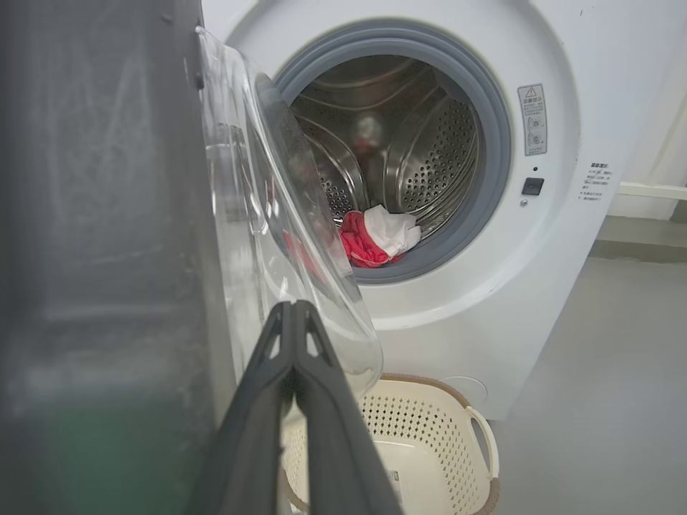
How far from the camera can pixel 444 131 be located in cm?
75.4

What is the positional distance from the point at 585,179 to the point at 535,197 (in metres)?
0.055

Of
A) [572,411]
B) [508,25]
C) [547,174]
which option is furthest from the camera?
[572,411]

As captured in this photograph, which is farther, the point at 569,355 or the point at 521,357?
the point at 569,355

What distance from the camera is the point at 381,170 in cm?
81.1

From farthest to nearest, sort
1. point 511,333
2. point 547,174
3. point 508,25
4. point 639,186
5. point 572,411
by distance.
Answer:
point 639,186 → point 572,411 → point 511,333 → point 547,174 → point 508,25

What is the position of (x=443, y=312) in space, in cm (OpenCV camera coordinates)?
(15.0, 8.4, 55.3)

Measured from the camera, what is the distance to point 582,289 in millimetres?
1068

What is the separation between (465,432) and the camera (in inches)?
21.93

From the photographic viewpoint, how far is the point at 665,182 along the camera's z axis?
4.370 ft

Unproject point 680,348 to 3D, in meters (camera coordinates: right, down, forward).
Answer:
(0.803, 0.218, 0.887)

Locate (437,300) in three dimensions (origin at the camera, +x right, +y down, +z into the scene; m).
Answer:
(0.142, 0.065, 0.553)

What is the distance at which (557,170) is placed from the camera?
1.473 ft

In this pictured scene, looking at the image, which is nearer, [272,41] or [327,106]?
[272,41]

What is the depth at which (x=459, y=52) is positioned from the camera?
1.255ft

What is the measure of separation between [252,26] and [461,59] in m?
0.234

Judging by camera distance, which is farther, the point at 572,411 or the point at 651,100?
the point at 572,411

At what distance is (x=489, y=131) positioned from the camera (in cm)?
42.8

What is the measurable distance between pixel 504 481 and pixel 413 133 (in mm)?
662

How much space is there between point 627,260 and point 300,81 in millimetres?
1313

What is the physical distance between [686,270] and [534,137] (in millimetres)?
1187

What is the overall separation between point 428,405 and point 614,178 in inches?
16.55

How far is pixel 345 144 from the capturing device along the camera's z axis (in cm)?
79.1
